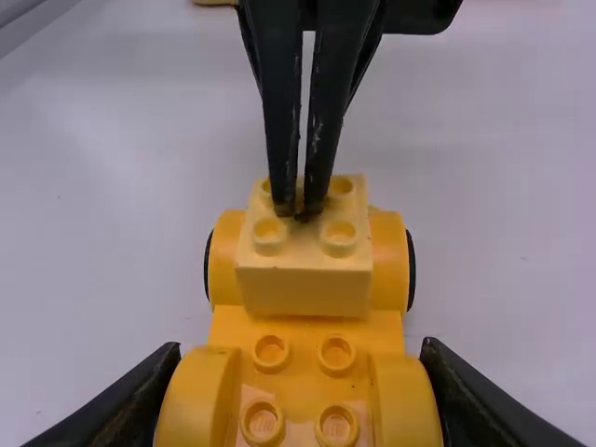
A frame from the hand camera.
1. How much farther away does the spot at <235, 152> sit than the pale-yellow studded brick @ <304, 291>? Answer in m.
0.100 m
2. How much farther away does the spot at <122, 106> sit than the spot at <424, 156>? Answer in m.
0.050 m
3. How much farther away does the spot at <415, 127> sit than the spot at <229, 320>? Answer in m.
0.094 m
